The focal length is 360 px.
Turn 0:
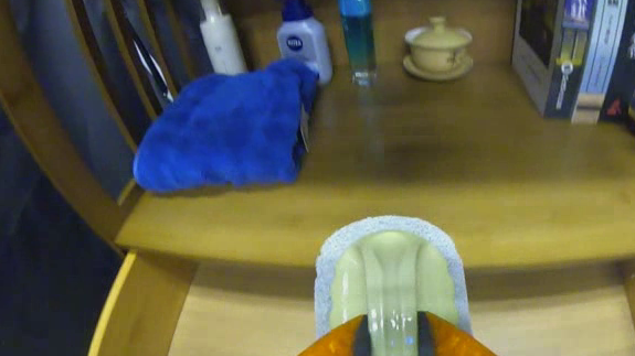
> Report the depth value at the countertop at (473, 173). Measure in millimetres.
312
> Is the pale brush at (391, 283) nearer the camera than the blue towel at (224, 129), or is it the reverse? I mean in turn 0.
pale brush
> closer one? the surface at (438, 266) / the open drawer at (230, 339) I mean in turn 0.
surface at (438, 266)
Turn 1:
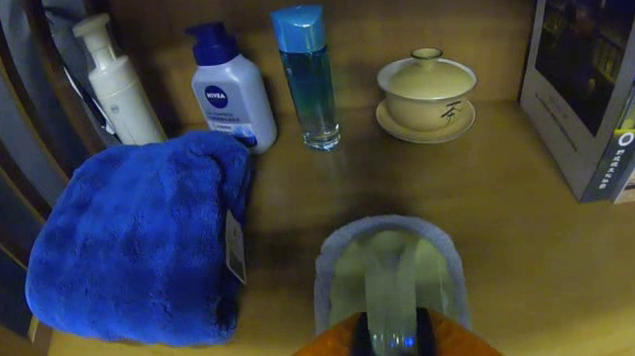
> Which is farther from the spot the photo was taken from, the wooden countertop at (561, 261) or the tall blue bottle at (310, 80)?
tall blue bottle
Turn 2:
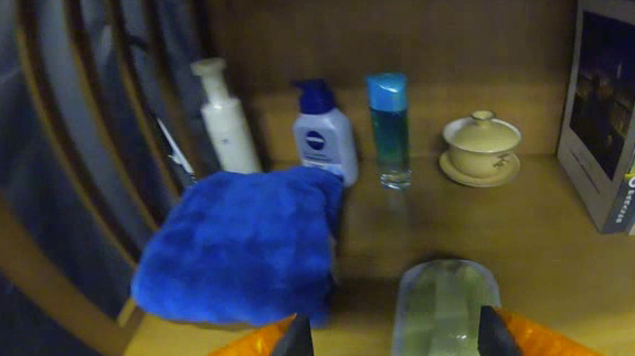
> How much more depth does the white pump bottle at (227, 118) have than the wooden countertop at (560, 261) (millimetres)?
137
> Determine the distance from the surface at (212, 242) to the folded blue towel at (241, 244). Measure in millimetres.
29
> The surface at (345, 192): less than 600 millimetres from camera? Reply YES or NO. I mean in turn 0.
YES
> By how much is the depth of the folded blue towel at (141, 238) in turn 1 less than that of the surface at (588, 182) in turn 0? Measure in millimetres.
56
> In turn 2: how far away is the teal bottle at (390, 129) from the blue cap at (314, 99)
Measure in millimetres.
90
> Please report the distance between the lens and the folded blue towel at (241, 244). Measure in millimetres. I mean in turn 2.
294
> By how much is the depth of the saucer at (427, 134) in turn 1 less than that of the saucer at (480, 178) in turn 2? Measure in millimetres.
65
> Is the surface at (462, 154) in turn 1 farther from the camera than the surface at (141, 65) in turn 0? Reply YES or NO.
NO
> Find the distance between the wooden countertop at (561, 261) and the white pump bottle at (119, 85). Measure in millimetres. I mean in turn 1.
415
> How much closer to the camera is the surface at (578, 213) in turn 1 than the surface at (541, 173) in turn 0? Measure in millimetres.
57
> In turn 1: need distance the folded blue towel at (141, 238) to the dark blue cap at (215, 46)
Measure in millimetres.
185
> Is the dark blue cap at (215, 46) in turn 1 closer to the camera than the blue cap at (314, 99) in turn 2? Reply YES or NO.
YES
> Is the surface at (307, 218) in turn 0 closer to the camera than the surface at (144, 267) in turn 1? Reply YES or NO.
NO
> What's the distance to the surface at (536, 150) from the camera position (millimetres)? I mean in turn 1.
301
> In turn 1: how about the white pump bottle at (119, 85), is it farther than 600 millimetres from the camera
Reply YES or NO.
NO
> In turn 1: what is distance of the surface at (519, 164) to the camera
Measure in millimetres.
291
